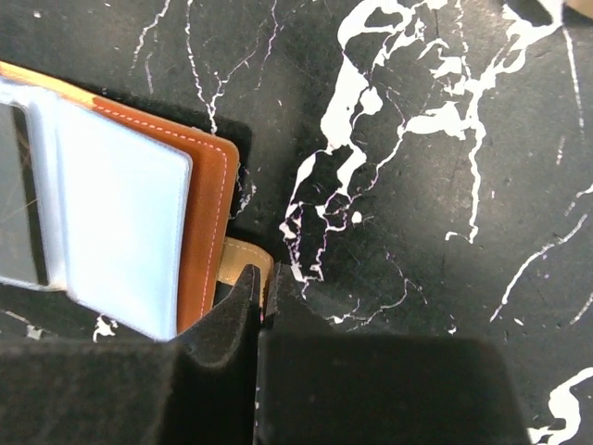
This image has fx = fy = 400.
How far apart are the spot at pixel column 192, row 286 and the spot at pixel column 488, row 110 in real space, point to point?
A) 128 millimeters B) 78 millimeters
A)
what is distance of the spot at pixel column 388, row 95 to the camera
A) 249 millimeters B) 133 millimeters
B)
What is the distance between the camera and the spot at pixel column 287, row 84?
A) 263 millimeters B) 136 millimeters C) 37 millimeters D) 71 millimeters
B)
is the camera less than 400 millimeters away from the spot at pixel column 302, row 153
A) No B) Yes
B)
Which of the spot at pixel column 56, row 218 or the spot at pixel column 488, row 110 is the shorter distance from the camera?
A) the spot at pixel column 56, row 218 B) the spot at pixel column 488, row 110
B)
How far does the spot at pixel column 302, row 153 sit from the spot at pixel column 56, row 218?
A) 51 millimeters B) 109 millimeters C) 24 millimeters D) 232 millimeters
B)
